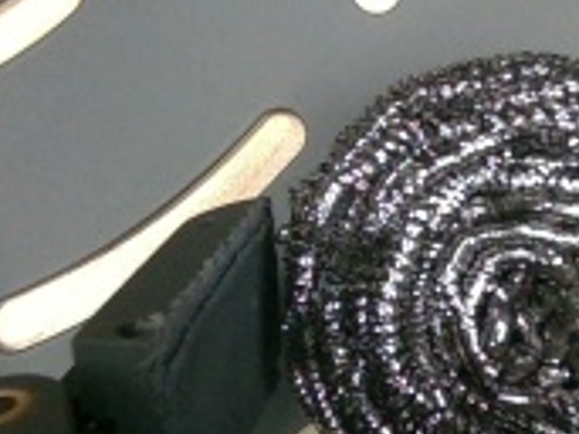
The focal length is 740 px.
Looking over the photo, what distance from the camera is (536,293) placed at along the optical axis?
0.076 metres

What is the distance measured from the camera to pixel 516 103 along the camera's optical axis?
0.076 metres

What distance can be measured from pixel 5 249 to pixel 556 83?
0.291ft

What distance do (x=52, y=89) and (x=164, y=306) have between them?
0.211ft

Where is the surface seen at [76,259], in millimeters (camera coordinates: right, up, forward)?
(-32, -6, 124)

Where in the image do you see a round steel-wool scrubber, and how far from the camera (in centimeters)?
(519, 303), 7.6 centimeters

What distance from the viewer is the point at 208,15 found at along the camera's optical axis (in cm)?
12.2

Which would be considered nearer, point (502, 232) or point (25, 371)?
point (502, 232)

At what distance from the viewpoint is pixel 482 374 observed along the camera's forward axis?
77 mm

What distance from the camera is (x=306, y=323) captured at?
0.275ft

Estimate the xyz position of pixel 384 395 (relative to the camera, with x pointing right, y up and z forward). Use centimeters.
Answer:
(1.1, -2.0, 8.1)

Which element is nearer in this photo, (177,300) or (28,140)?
(177,300)

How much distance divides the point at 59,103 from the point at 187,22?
2.3cm

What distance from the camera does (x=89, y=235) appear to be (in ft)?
0.406

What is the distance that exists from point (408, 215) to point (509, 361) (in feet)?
0.063

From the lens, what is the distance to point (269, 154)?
121 millimetres

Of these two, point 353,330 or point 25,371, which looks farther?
point 25,371

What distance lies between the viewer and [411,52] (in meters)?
0.118
